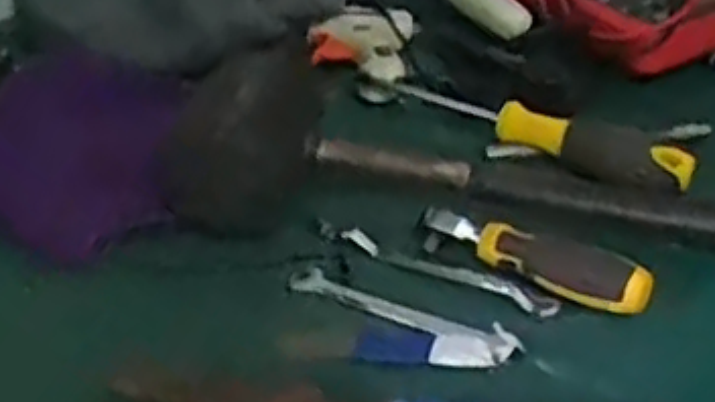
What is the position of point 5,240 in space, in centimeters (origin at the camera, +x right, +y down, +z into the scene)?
(-17.2, 2.0, 56.8)

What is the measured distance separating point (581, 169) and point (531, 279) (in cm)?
10.7

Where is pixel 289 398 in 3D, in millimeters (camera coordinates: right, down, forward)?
(-29, 84, 478)

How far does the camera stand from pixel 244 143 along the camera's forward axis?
0.572m

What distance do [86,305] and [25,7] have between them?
26.5 centimetres

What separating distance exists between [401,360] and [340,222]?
10.8 centimetres

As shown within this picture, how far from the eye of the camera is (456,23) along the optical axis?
78.0cm

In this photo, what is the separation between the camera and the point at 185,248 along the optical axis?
56.9 centimetres

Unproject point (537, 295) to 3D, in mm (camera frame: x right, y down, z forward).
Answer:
(87, 46, 539)

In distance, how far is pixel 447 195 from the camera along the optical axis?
0.580 m

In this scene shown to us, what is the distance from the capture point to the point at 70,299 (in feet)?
1.745

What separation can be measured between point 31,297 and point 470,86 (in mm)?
304

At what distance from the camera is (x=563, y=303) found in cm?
53.4

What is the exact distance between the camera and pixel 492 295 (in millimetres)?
540

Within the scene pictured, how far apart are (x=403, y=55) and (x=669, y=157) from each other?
0.652ft

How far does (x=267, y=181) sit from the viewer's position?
58.0 cm

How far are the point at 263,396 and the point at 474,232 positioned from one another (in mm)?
146

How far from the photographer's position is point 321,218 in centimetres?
59.0
